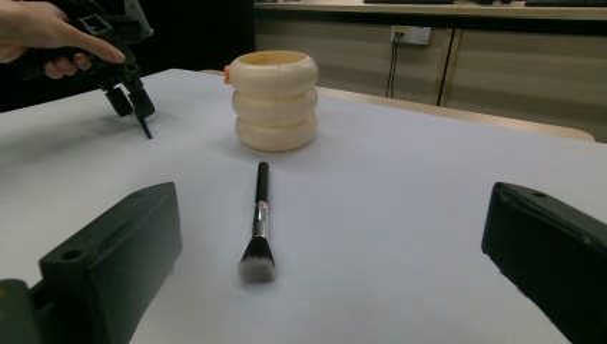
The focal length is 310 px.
**Question:** How much farther into the scene does the spot at column 175, row 132 lie than the spot at column 390, row 275?
**Answer:** Estimated 21.1 centimetres.

**Question:** whether the spot at column 201, row 161 is farther from the viewer than the spot at column 79, row 222
**Answer:** Yes.

**Question:** between the spot at column 504, row 247 and the spot at column 205, row 250 which is further from camera
**Answer:** The spot at column 205, row 250 is further away.

**Question:** From where this photo was taken, how far away is the spot at column 298, row 234?
**Answer:** It's about 24.9 centimetres away.

**Question:** Length of the straight line joining the spot at column 201, row 161 and the spot at column 390, row 275?
**Answer:** About 24.0 centimetres apart.

